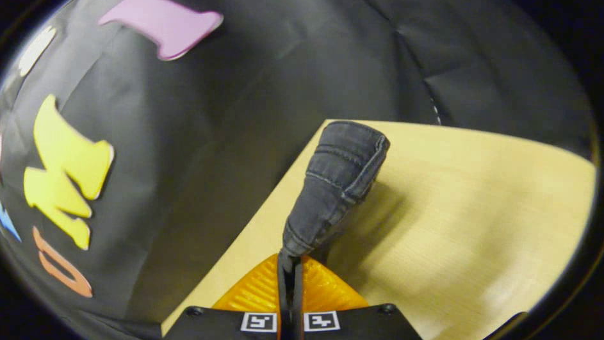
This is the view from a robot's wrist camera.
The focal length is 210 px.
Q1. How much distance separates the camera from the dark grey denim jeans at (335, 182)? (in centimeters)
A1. 10.4 cm

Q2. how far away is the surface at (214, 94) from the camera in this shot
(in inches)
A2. 14.2 in

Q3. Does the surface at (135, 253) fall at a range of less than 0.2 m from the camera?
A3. no

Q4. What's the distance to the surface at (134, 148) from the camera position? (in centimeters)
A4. 30.4 cm

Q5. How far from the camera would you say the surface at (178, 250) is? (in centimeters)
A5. 40.6 cm

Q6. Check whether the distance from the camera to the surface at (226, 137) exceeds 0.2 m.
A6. yes

